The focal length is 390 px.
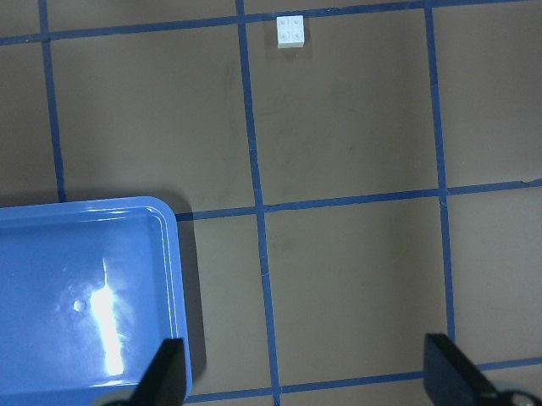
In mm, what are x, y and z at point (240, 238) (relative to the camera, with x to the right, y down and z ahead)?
(-41, 45, 507)

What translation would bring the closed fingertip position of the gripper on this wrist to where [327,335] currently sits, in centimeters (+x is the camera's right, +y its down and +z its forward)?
(6.0, 11.6, 35.7)

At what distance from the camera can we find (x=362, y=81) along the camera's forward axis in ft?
1.65

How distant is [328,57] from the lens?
0.50m

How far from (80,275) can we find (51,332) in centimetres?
8.4

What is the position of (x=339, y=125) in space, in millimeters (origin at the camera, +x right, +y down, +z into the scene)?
(85, -99, 505)

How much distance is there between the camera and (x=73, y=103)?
19.45 inches

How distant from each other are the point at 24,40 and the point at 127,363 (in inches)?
16.90

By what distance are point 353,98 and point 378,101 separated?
33mm

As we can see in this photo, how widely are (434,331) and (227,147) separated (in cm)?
36.4

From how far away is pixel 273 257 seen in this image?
0.51 m

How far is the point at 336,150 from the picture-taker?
50.6 cm

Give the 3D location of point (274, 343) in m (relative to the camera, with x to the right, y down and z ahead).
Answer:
(0.003, 0.184, 0.515)

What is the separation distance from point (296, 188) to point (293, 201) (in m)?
0.02

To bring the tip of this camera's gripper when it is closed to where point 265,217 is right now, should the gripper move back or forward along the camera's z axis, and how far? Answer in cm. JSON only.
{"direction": "forward", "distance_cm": 34.7}

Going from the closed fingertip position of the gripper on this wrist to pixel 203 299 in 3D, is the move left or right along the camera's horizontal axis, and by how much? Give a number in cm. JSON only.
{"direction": "left", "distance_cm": 10.1}

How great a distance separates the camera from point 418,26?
0.50m

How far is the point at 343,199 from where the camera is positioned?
0.51 m

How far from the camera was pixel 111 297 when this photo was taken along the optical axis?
504mm

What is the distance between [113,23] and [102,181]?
19.8 cm

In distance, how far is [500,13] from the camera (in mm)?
505

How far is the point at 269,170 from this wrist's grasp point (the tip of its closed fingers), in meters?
0.36
